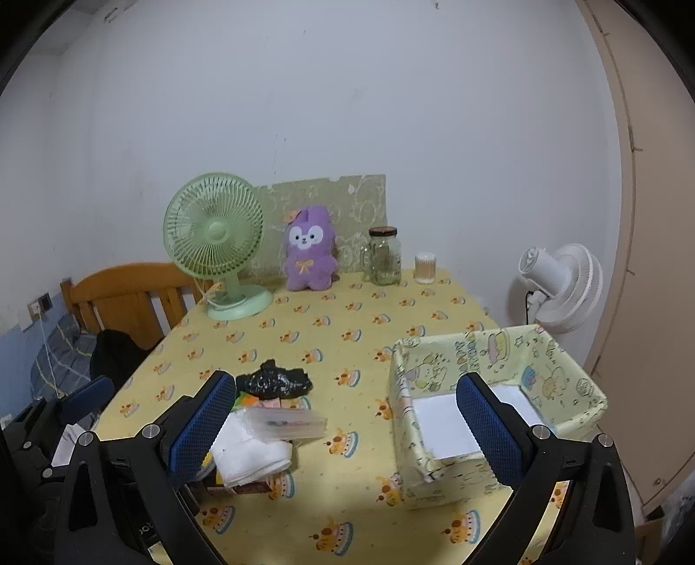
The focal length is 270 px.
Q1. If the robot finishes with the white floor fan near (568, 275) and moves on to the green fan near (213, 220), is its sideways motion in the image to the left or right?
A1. left

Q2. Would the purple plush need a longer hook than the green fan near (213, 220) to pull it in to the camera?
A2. yes

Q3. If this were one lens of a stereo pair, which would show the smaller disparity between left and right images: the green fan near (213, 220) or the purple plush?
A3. the purple plush

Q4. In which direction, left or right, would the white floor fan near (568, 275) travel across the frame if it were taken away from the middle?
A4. right

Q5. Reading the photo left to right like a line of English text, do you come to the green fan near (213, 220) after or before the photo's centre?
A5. before

